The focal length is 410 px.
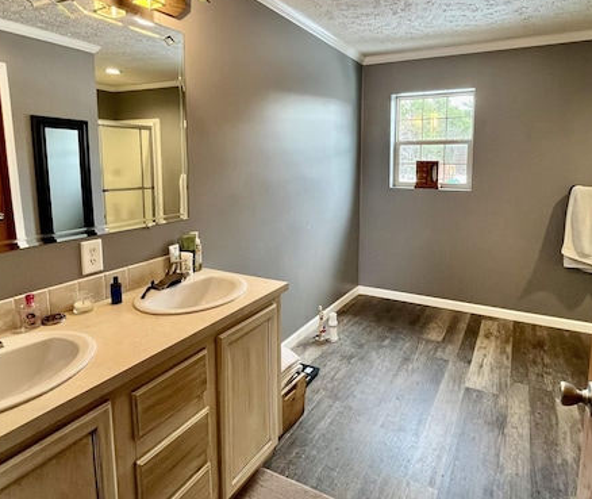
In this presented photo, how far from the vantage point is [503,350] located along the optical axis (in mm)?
3256

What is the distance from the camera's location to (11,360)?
3.87 feet

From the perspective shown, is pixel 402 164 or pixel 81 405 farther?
pixel 402 164

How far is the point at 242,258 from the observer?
244 centimetres

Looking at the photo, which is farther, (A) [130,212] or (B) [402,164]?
(B) [402,164]

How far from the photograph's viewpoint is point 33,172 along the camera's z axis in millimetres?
1329

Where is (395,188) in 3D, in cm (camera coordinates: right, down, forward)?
(96, -62, 403)

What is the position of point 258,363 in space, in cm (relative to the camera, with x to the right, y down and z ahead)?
(-16, 47, 178)

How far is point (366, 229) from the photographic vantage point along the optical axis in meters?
4.22

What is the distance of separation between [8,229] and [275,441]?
1.47 m

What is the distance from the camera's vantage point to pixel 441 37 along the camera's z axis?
3257 millimetres

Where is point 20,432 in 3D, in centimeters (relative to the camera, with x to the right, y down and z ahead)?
(-59, 39, 88)

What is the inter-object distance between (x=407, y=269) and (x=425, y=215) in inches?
22.2

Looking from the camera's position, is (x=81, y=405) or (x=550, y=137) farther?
(x=550, y=137)

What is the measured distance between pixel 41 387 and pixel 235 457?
0.95 meters

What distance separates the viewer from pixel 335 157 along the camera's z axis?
3.52 meters

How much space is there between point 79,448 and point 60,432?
9 centimetres

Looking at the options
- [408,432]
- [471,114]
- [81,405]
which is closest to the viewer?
[81,405]

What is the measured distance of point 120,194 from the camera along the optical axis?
1.66 meters

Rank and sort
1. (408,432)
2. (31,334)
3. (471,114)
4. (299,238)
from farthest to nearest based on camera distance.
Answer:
1. (471,114)
2. (299,238)
3. (408,432)
4. (31,334)

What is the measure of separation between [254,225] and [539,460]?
1844 millimetres

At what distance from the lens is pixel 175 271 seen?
1.88m

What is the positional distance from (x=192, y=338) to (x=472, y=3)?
2.65 metres
